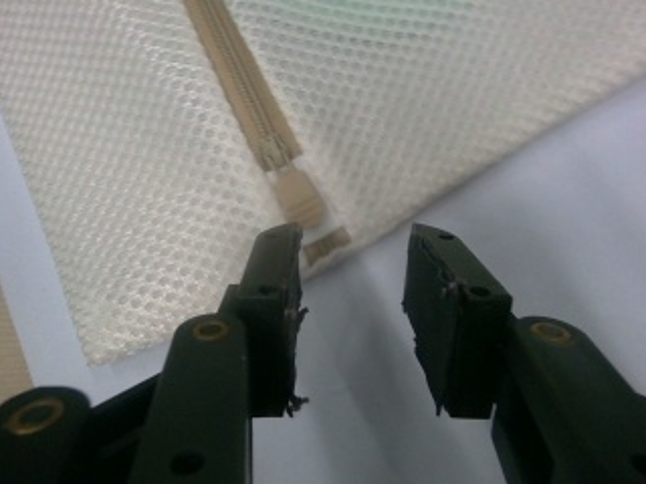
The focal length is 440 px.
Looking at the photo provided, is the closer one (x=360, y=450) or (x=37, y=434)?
(x=37, y=434)

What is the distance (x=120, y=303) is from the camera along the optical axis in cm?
13.8

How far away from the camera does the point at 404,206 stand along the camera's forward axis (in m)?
0.138

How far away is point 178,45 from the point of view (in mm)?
151

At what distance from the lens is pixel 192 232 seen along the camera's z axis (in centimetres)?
13.9

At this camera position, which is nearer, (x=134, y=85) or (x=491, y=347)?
(x=491, y=347)

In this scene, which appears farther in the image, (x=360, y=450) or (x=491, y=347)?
(x=360, y=450)

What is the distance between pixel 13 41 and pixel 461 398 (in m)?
0.191

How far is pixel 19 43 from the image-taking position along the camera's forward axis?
15.8 centimetres

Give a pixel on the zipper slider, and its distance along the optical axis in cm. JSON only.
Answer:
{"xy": [297, 190], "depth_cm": 13.9}

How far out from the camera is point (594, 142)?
14.2 centimetres

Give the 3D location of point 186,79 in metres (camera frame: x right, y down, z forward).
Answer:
(-0.047, -0.056, 0.148)

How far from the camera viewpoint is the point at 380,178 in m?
0.140

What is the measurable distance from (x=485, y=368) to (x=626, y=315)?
8.5 centimetres

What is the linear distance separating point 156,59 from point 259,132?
1.86 inches

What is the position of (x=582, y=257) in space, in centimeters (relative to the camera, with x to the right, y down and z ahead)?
(8.0, 0.5, 13.7)

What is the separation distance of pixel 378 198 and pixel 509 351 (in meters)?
0.076

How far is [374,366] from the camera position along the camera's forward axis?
134 mm
